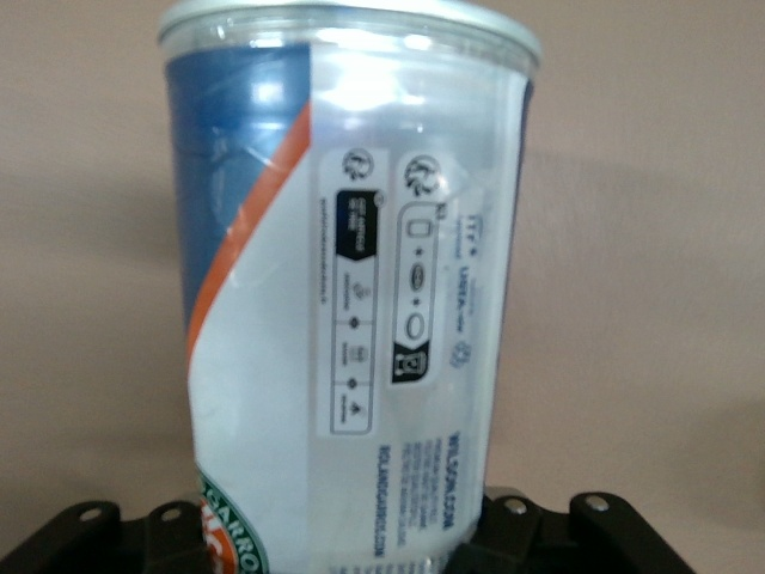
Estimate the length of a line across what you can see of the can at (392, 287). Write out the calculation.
True span ≈ 6.3 cm
Edges: (183, 287), (505, 287)
Apparent span = 505 - 183 = 322 px
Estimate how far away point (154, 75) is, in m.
0.177
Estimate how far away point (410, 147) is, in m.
0.076
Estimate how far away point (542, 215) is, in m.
0.189
